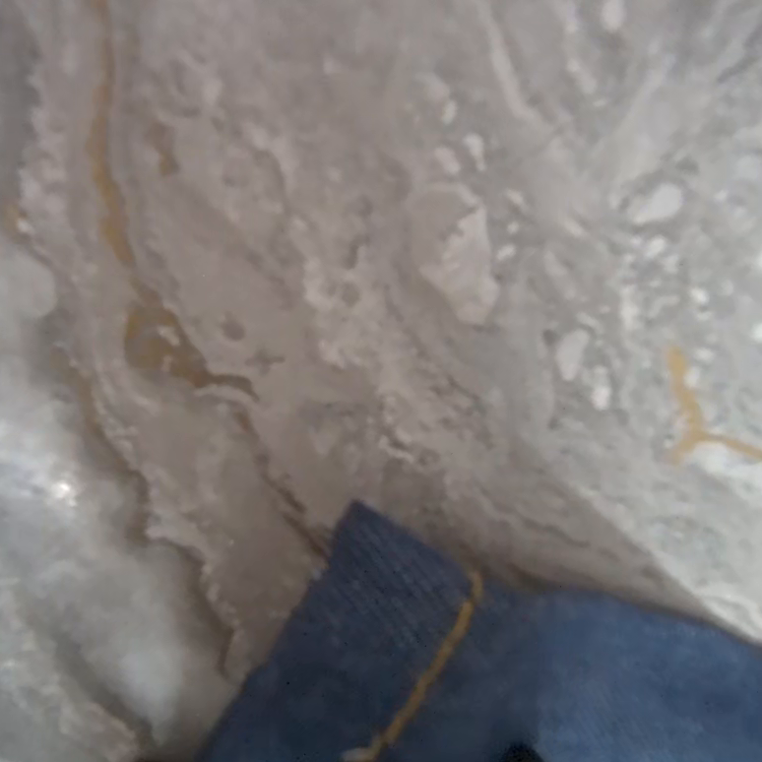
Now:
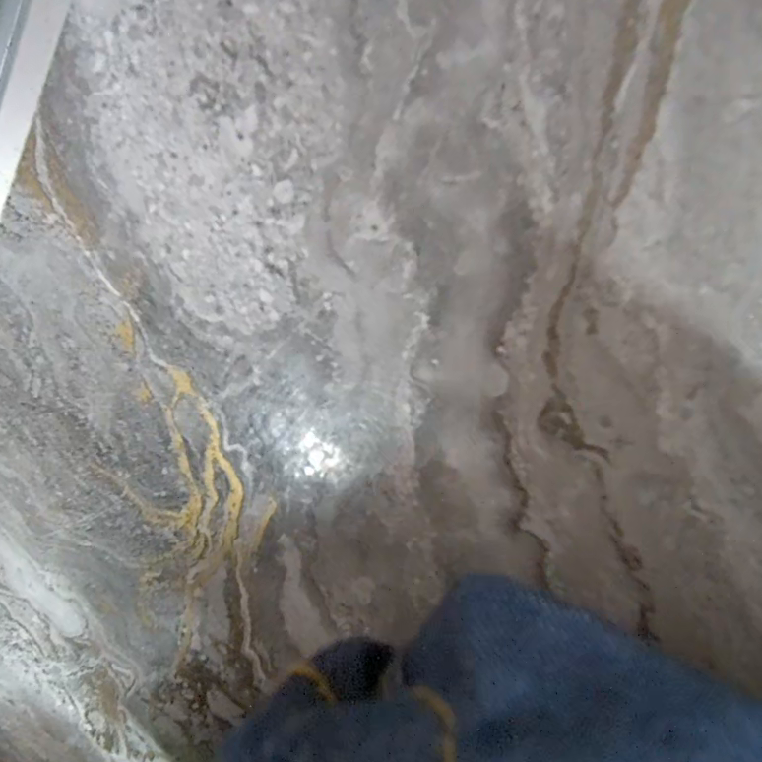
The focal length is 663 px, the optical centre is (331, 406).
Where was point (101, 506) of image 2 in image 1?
out of view
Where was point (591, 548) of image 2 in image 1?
[263, 544]
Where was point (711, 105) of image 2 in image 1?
out of view
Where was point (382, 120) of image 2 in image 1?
out of view
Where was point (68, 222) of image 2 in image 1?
out of view
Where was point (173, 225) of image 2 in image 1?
out of view
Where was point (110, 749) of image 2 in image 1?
out of view
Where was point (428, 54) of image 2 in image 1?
out of view
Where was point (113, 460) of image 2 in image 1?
out of view
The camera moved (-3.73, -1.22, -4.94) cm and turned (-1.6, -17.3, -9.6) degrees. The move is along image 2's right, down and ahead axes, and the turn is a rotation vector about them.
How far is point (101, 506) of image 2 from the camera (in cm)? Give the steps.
Match in image 1: out of view, so can't triangulate
Depth ~ 16.2 cm
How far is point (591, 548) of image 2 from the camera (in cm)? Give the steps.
Match in image 1: (263, 544)
Lens distortion: small, but non-square pixels can throw off triangulation
Depth ~ 13.1 cm
